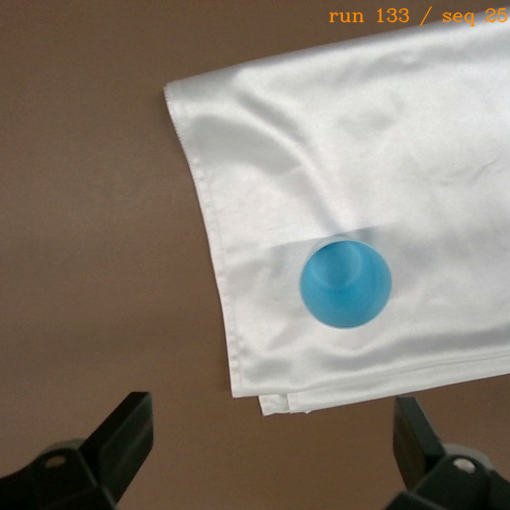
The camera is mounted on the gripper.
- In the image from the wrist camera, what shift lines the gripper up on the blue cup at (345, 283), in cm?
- 5.5 centimeters to the right / 1.8 centimeters up
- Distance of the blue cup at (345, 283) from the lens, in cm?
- approximately 40.6 centimeters
